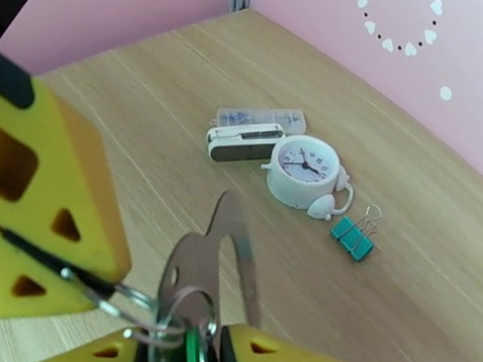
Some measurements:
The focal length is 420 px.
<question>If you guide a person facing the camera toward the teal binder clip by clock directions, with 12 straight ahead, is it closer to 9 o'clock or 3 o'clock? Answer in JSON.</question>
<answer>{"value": "9 o'clock"}</answer>
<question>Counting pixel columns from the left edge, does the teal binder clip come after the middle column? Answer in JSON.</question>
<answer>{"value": "yes"}</answer>
